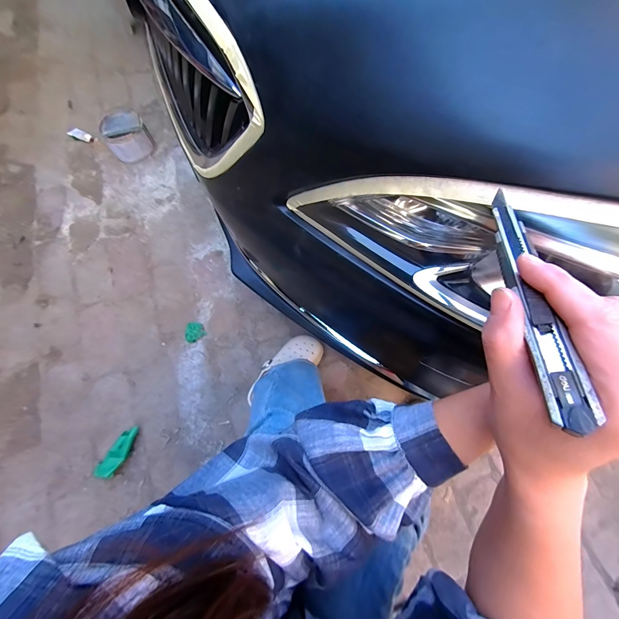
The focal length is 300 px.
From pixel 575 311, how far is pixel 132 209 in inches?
48.58

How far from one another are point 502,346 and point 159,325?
947mm

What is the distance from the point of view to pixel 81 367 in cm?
87.1

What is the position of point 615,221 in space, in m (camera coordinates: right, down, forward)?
(0.193, -0.055, 0.188)

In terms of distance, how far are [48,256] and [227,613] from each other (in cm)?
122.5

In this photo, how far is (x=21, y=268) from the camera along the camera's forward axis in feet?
3.180

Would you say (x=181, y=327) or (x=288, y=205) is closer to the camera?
(x=288, y=205)

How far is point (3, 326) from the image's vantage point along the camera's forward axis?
934mm

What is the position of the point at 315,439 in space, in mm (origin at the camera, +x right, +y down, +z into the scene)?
(6, 129, 295)

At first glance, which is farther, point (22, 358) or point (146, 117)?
point (146, 117)

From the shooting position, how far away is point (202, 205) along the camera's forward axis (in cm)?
104.1

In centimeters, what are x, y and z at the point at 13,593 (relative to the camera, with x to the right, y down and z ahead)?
(-14.4, 13.8, 14.5)

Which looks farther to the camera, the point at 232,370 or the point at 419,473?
the point at 232,370

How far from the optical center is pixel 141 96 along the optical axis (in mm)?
1207

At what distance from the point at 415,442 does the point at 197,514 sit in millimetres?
187

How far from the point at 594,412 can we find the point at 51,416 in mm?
1125

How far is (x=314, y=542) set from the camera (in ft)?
0.836

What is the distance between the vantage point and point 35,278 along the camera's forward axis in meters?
0.962

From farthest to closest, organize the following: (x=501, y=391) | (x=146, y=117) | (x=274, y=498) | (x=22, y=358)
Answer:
(x=146, y=117), (x=22, y=358), (x=274, y=498), (x=501, y=391)

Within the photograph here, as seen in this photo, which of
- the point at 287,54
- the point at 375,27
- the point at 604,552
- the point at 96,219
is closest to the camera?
the point at 375,27

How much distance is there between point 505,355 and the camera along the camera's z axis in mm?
161

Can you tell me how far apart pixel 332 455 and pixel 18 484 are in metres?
1.008

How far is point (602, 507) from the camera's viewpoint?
741 mm
